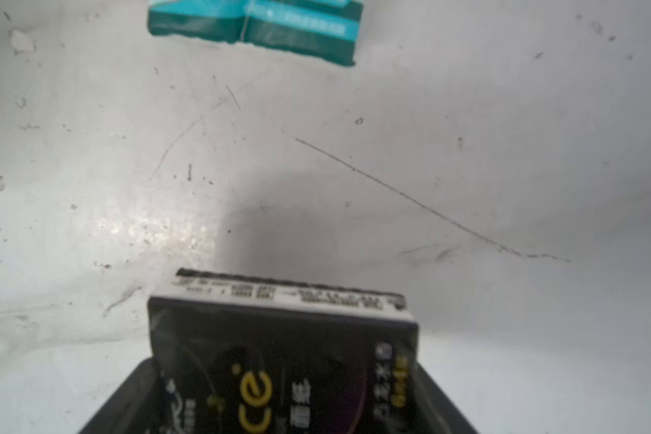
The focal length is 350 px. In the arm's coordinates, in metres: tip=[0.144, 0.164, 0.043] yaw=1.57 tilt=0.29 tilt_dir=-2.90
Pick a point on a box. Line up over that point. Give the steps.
Box: at (287, 364)
Going straight down, the gripper lands at: (282, 377)
Offset right in the image: about 0.002 m
Offset up in the image: about 0.015 m
Image right, in the arm's axes = (cos(yaw), sin(yaw)) = (cos(1.57), sin(1.57)) = (0.001, 1.000)
Image up, in the arm's axes = (-sin(yaw), cos(yaw)) = (-1.000, 0.001)
Move = offset right * image right + offset up * image up = 0.002 * (0.001, 1.000) + 0.015 * (-1.000, 0.001) = (-0.015, 0.002) m
Target = tip + move = (0.144, 0.164) + (-0.015, 0.002) = (0.129, 0.166) m
Length of the move = sqrt((-0.015)^2 + 0.002^2) = 0.015 m
Lined up to begin with (within 0.02 m)? 0.015 < 0.02, so yes
